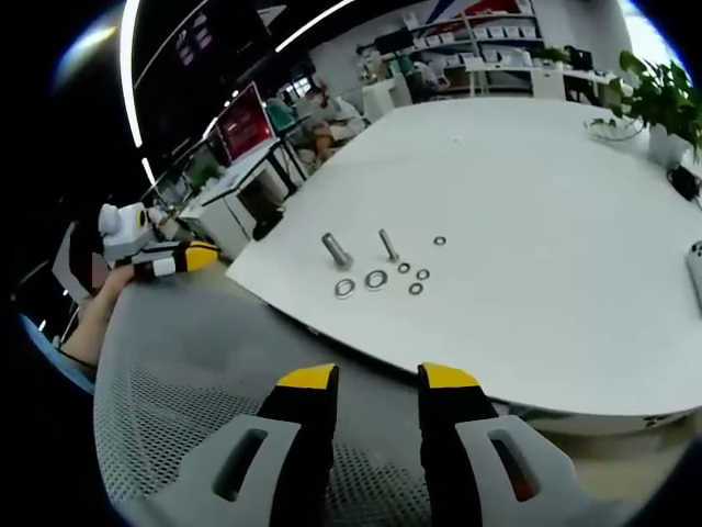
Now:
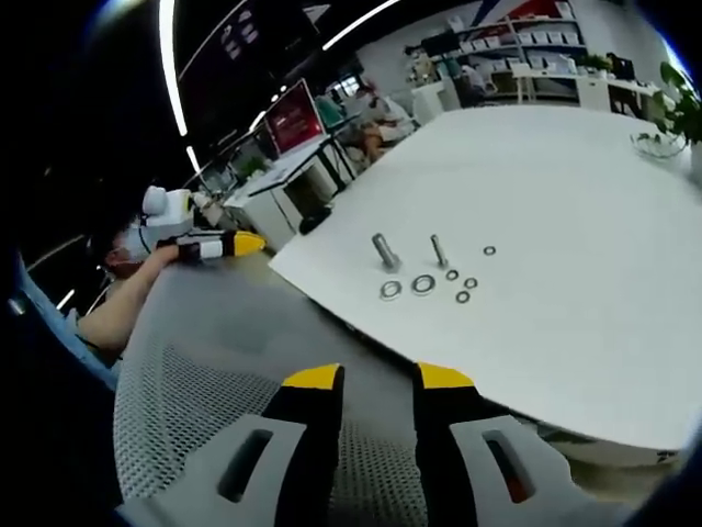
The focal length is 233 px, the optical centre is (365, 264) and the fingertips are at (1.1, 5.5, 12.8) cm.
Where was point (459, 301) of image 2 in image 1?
[412, 293]
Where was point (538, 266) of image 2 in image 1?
[491, 252]
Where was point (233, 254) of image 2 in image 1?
[186, 269]
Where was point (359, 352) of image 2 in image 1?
[326, 356]
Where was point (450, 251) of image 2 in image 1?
[400, 245]
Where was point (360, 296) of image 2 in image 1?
[315, 298]
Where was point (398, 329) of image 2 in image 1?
[356, 327]
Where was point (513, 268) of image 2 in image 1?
[467, 257]
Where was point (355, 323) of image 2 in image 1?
[317, 326]
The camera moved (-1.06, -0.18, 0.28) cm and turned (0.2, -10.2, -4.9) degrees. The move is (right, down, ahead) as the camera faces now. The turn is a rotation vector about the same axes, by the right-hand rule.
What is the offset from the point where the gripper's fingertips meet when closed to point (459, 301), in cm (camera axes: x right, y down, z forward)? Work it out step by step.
In image 1: (412, 293)
Lens distortion: small
Without the rotation = (412, 293) rotated by (-0.2, 10.2, 4.9) degrees = (454, 301)
Parallax in x = 454 − 459 = -5 px, too small to triangulate
Estimated depth ≈ 28.7 cm
Right of the camera ≈ 12.3 cm
Down from the camera ≈ 4.9 cm
From the fingertips = (right, down, depth) − fingertips = (12.3, 4.9, 28.7) − (1.1, 5.5, 12.8) = (11.2, -0.6, 15.9) cm
Between the fingers? no
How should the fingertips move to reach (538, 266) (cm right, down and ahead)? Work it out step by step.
In image 1: (491, 252)
Lens distortion: too large to triangulate
Estimated depth ≈ 25.4 cm
Right of the camera ≈ 23.5 cm
Down from the camera ≈ 0.2 cm
From the fingertips = (right, down, depth) − fingertips = (23.5, 0.2, 25.4) − (1.1, 5.5, 12.8) = (22.4, -5.3, 12.6) cm
Between the fingers? no
